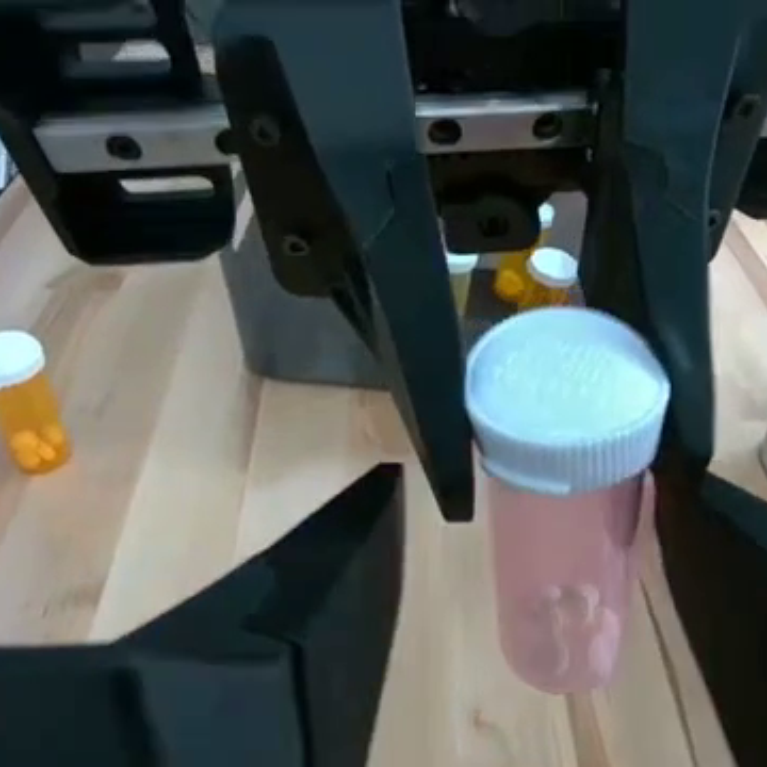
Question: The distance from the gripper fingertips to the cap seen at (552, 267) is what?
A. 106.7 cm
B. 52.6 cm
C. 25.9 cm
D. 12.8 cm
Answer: C. 25.9 cm

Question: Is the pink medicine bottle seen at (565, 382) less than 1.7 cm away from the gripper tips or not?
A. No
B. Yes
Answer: A. No

